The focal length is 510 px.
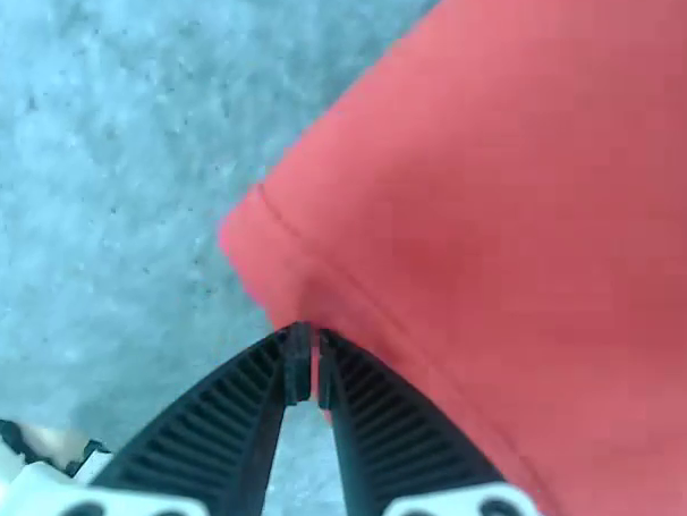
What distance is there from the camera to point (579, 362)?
0.16m

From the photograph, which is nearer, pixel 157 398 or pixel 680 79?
pixel 680 79

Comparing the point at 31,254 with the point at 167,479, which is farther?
the point at 31,254

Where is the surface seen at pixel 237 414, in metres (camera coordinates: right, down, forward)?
(-0.020, 0.030, 0.097)

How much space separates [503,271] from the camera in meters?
0.15

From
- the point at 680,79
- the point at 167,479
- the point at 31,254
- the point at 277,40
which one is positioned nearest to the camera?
the point at 167,479

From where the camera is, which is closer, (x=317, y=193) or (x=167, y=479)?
(x=167, y=479)

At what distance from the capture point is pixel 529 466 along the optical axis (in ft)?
0.56

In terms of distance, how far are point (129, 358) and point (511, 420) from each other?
0.15 meters

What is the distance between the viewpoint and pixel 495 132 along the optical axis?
5.41 inches

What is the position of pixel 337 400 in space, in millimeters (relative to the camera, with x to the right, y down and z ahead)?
(-1, 30, 108)

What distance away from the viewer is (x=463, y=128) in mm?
138

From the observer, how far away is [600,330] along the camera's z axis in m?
0.15

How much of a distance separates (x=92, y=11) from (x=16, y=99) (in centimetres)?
4.1

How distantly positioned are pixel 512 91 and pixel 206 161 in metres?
0.10

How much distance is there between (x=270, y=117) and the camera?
16.1 centimetres

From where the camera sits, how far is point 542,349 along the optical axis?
0.16 m

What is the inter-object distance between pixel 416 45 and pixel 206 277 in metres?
0.11

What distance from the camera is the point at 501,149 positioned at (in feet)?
0.46

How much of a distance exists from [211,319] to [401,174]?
4.04 inches

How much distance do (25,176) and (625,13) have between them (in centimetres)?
19.1

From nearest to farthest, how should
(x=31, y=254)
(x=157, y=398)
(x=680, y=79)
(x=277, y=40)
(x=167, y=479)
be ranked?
1. (x=167, y=479)
2. (x=680, y=79)
3. (x=277, y=40)
4. (x=31, y=254)
5. (x=157, y=398)

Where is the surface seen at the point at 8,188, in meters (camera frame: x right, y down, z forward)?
(-0.119, -0.025, 0.183)
